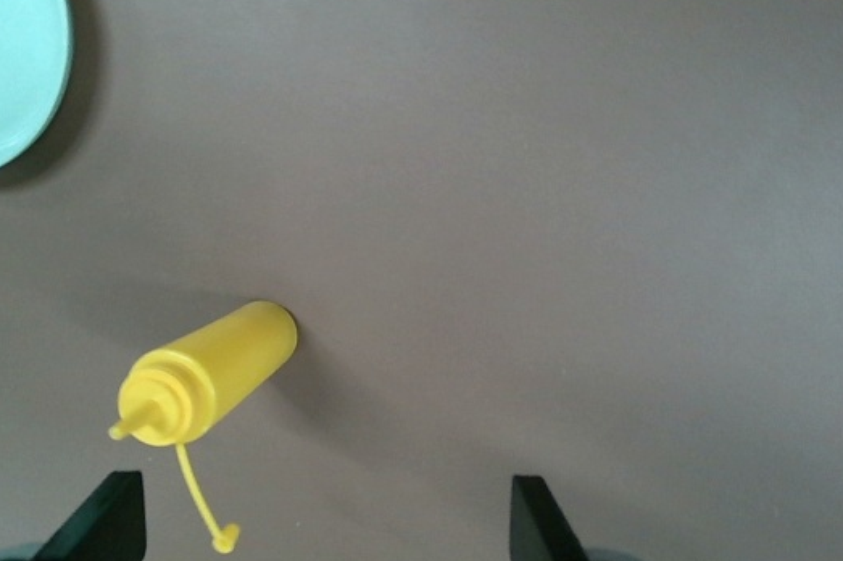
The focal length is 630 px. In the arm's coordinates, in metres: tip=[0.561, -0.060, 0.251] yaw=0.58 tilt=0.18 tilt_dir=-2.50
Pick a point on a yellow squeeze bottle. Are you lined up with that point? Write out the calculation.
Yellow squeeze bottle: at (213, 371)
Where the gripper would land: (423, 304)
Error right in the picture: about -0.092 m
Error up in the picture: about -0.010 m
Picture right, in the arm's axes = (cos(yaw), sin(yaw)) = (cos(0.58), sin(0.58)) = (0.836, 0.548)
Picture up, in the arm's axes = (-sin(yaw), cos(yaw)) = (-0.548, 0.836)
Move = error right * picture right + error up * picture up = -0.092 * (0.836, 0.548) + (-0.010) * (-0.548, 0.836) = (-0.071, -0.059) m
Goal = tip + move = (0.561, -0.060) + (-0.071, -0.059) = (0.490, -0.119) m
Length of the move = sqrt((-0.071)^2 + (-0.059)^2) = 0.092 m
Lined up (within 0.02 m)? 0.092 >= 0.02, so no
